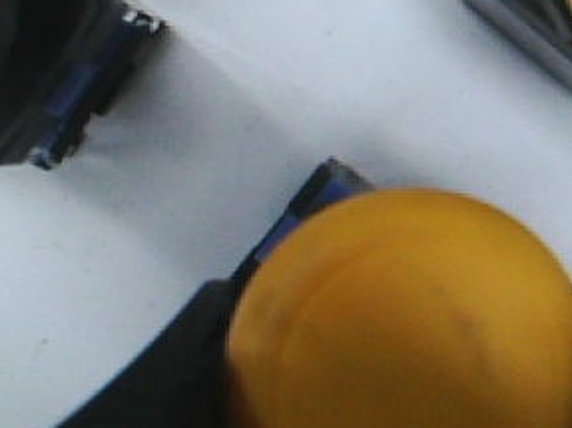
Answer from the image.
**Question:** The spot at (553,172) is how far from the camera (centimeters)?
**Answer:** 16.8

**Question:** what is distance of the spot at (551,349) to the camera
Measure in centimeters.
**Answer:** 10.1

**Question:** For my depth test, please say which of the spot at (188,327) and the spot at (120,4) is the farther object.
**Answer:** spot at (120,4)

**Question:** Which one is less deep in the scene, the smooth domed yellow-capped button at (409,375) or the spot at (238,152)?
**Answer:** smooth domed yellow-capped button at (409,375)

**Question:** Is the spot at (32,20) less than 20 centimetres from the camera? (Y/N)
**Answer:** Y

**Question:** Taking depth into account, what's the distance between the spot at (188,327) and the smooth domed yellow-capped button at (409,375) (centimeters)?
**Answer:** 2.6

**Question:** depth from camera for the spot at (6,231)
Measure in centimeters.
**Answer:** 17.8

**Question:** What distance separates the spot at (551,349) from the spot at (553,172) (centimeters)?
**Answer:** 7.3

